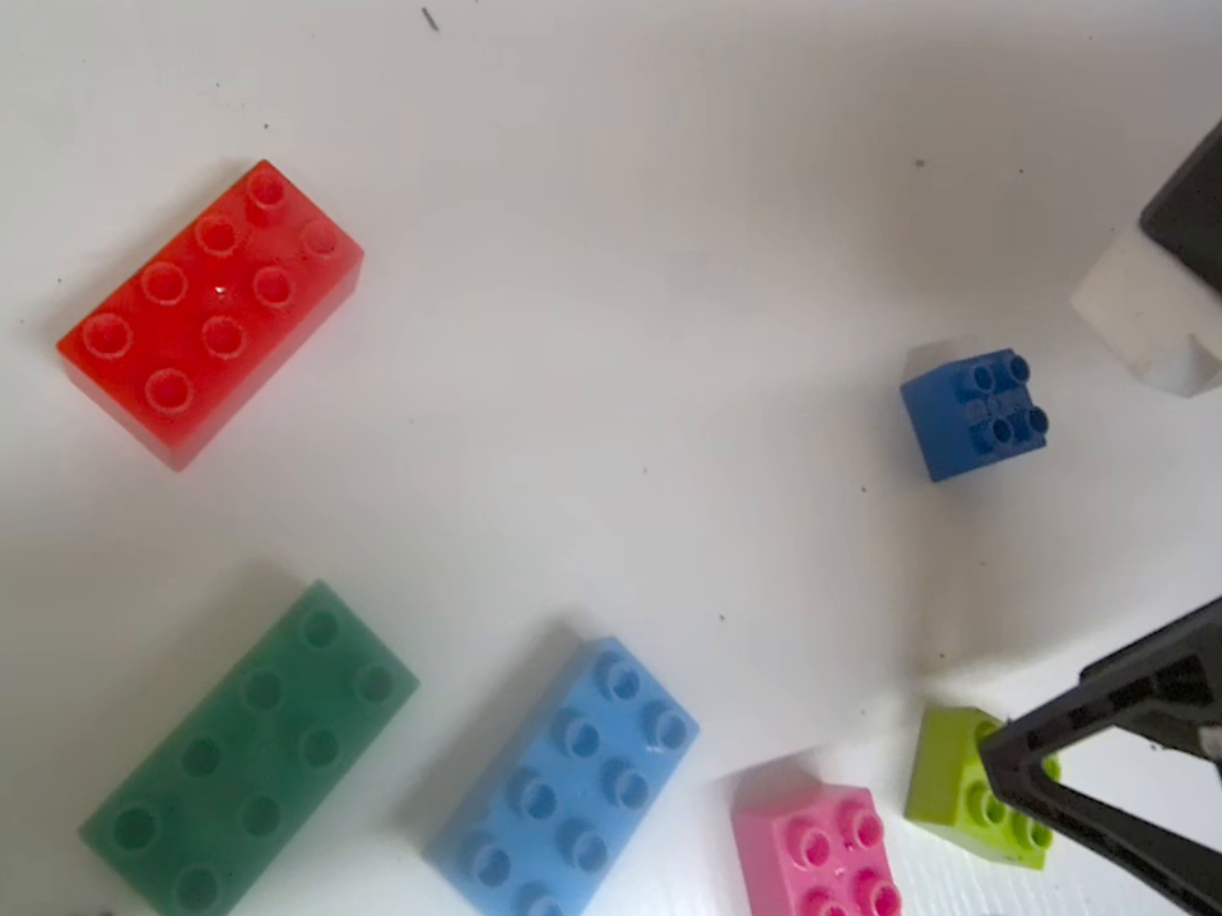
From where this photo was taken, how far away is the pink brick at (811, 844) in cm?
21.3 cm
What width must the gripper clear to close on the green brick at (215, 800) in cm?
3.1 cm
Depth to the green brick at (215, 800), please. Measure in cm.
16.8 cm
